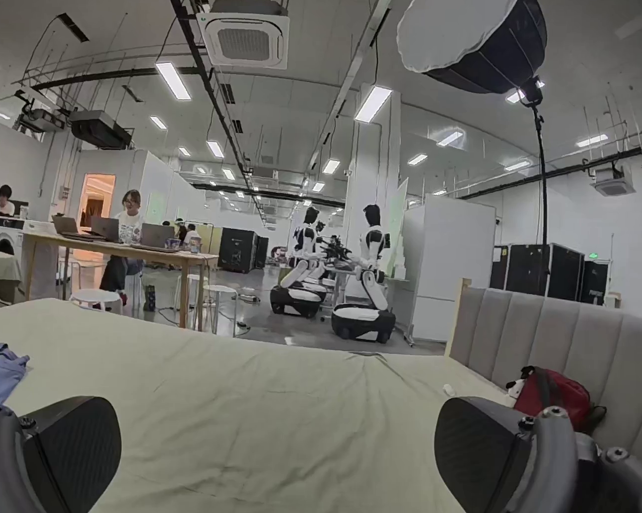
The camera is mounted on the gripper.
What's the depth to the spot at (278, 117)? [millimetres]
That's 7609 mm.
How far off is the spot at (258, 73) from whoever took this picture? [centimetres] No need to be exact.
The depth is 572 cm.
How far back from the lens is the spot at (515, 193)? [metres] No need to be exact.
The depth is 6.71 m.
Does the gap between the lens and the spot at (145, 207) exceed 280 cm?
Yes
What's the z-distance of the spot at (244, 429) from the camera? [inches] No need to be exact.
I'd say 20 in.
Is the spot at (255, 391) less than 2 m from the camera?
Yes
